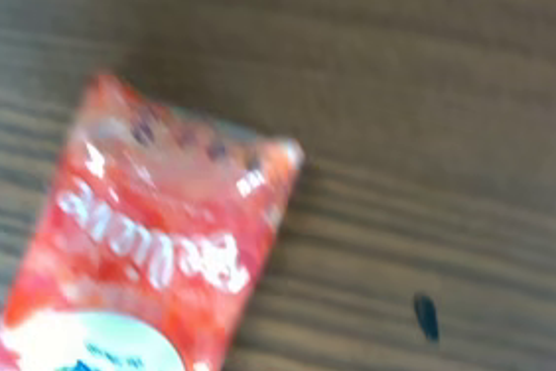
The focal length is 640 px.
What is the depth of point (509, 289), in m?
0.176
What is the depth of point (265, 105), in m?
0.170
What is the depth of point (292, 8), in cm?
16.9
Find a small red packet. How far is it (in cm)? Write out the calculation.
Position in the image: (170, 190)
Opposite edges: (41, 220), (247, 298)
Span in the image = √((247 − 41)² + (298 − 220)²) = 220 px
True span ≈ 4.8 cm
Depth = focal length × true span / span in the image = 640 × 4.8 / 220 = 14.0 cm
